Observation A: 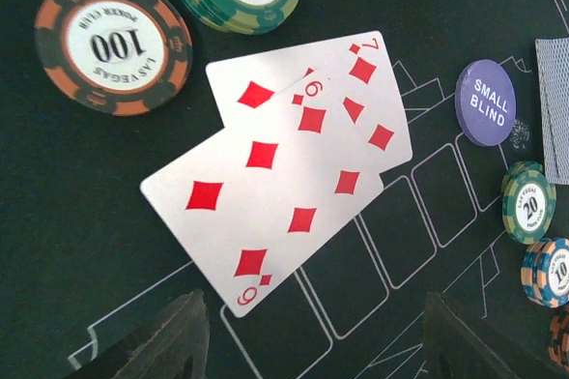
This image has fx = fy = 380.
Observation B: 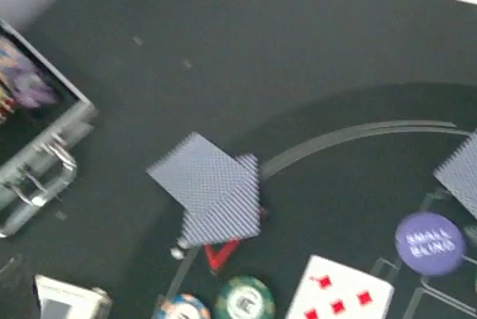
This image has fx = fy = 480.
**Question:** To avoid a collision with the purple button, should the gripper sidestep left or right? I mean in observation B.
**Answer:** Left

